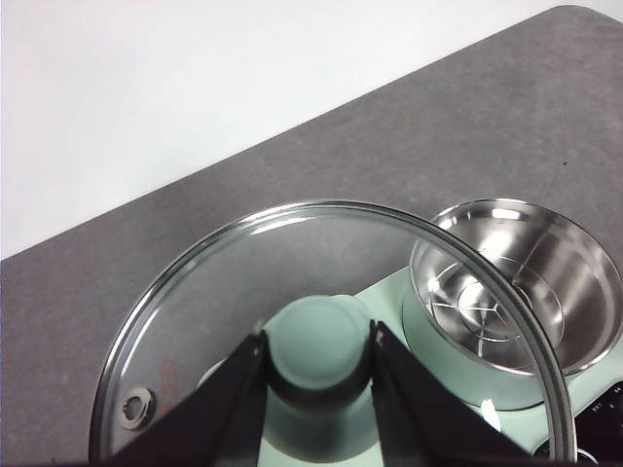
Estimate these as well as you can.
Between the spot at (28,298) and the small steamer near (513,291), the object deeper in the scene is the spot at (28,298).
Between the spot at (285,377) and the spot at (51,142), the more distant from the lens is the spot at (51,142).
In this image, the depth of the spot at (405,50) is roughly 711 mm.
